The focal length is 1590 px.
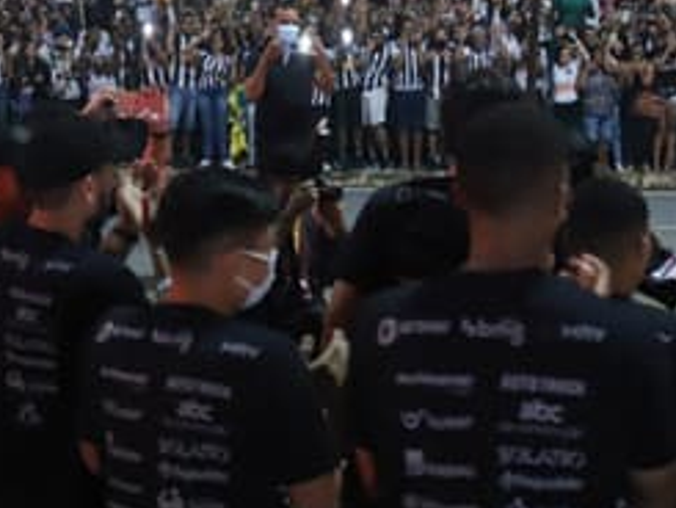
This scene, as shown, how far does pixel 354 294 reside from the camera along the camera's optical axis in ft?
14.0

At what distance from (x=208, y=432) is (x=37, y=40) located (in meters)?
20.3

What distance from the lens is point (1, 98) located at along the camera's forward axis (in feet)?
71.8

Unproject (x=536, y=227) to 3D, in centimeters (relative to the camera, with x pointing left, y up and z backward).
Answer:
(-37, 5, -294)

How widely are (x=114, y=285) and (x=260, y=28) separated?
730 inches

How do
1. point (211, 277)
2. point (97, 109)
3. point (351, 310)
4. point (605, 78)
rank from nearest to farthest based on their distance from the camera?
point (211, 277)
point (351, 310)
point (97, 109)
point (605, 78)

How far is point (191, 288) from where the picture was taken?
3.44 metres

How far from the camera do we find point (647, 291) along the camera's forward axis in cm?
475

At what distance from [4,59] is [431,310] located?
20.0 m

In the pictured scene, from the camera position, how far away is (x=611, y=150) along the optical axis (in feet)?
69.4

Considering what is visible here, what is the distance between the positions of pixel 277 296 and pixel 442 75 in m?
16.9

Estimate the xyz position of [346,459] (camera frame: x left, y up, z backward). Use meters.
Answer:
(-0.02, -0.51, -3.95)

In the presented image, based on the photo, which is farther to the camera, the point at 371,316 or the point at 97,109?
the point at 97,109

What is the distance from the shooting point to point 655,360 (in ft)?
9.51

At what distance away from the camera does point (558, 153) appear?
2988 millimetres

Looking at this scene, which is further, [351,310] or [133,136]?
[133,136]

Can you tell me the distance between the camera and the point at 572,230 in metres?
3.81

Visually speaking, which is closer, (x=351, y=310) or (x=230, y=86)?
(x=351, y=310)

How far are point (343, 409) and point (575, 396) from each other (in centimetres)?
57

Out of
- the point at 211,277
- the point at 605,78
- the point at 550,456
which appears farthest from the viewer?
the point at 605,78

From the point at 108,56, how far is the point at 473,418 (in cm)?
1966

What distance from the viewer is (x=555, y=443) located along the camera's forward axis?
2.89 metres

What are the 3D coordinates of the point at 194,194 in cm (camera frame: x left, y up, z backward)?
(32, 13, -348)
